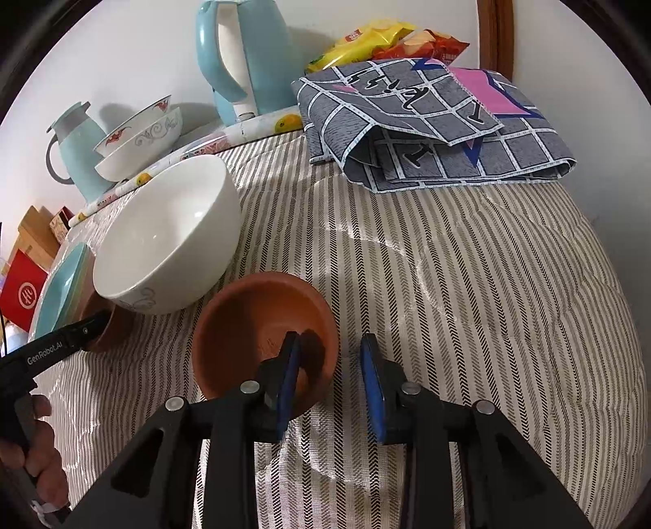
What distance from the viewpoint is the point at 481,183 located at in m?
0.17

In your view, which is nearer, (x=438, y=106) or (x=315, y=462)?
(x=315, y=462)

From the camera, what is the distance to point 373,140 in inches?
7.32

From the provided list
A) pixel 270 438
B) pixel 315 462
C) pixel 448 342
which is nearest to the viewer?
pixel 270 438

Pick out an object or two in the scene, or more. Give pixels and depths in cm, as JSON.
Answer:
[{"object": "folded checked cloth", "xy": [431, 126], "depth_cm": 17.8}, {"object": "white bowl", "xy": [167, 236], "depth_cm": 17.4}]

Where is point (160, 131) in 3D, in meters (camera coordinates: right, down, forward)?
(-0.270, -0.230, 0.278)

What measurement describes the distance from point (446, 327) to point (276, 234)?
0.13 metres

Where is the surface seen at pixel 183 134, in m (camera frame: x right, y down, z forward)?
(-0.316, -0.307, 0.405)

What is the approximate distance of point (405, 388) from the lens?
74mm

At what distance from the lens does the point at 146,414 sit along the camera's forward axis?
0.378ft

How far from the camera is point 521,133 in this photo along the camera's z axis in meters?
0.16

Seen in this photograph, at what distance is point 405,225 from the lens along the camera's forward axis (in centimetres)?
16.2

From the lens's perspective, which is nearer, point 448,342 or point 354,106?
point 448,342

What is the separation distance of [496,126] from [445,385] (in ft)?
0.74

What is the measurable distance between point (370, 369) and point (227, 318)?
7.6cm

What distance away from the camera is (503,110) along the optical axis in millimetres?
165

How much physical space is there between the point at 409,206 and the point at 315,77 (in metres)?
0.18

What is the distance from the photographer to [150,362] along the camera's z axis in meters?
0.14
